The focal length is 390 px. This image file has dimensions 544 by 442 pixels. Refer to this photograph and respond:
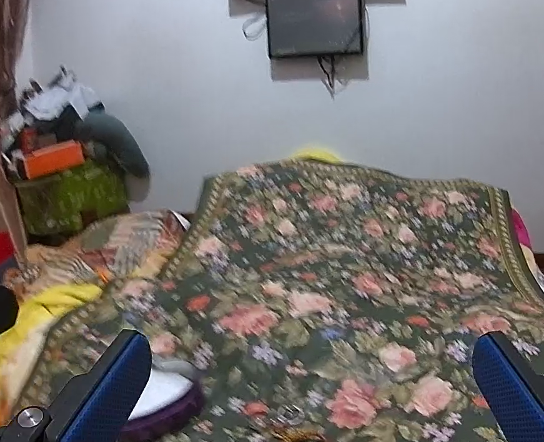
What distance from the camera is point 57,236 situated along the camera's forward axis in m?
1.683

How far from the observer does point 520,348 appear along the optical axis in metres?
0.292

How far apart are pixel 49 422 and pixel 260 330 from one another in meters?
0.345

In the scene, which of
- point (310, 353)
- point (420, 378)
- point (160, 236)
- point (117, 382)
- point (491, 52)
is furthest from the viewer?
point (491, 52)

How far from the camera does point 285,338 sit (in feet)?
1.264

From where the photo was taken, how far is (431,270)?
0.693 metres

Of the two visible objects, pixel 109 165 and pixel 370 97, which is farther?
pixel 109 165

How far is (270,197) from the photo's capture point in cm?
89.2

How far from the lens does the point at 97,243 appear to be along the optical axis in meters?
1.221

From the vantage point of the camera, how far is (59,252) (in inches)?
41.61

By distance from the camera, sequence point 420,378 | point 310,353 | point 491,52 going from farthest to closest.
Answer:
point 491,52
point 310,353
point 420,378

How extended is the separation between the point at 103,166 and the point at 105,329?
1.519m

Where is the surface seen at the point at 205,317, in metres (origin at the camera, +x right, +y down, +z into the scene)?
(-0.079, 0.112, 0.437)

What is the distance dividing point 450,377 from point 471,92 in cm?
145.9

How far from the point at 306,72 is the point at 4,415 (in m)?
1.566

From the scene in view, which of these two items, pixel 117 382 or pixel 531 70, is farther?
pixel 531 70

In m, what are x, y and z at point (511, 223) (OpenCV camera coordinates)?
(0.563, 0.004, 0.788)

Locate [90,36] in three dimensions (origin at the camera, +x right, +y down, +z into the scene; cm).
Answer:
(-100.0, -98.8, 174.8)

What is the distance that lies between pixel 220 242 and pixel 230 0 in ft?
4.199

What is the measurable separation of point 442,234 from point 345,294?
0.406 meters

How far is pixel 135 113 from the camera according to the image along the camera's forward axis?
183.4cm

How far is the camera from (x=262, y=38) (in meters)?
1.553
